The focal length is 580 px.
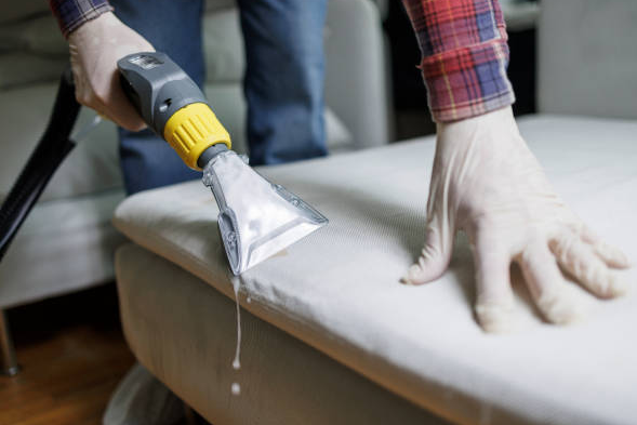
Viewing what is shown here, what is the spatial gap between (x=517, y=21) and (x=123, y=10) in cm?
122

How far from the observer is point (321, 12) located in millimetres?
1022

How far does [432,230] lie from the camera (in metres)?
0.43

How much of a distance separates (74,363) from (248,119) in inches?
21.3

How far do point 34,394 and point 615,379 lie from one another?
3.03 feet

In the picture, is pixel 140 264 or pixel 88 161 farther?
pixel 88 161

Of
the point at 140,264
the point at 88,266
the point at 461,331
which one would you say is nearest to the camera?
the point at 461,331

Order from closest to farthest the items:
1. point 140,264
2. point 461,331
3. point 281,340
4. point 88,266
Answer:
point 461,331 < point 281,340 < point 140,264 < point 88,266

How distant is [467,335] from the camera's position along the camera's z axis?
34 cm

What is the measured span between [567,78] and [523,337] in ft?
3.40

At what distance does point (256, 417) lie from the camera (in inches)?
20.0

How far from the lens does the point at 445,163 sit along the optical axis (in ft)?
1.40

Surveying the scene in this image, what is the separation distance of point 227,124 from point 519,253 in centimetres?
109

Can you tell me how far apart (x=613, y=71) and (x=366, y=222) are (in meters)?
0.83

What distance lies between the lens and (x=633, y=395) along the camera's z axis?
28 cm

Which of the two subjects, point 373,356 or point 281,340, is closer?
point 373,356

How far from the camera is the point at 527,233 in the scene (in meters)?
0.38

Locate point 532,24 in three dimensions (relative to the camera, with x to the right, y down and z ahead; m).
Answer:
(0.61, -0.54, 1.65)

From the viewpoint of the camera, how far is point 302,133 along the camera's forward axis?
104 centimetres

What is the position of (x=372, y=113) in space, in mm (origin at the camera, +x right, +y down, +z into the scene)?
(154, -283, 1640)

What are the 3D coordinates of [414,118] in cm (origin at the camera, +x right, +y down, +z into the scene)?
(37, -36, 223)

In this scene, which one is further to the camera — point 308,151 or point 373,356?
point 308,151

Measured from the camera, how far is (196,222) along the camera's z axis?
0.62m
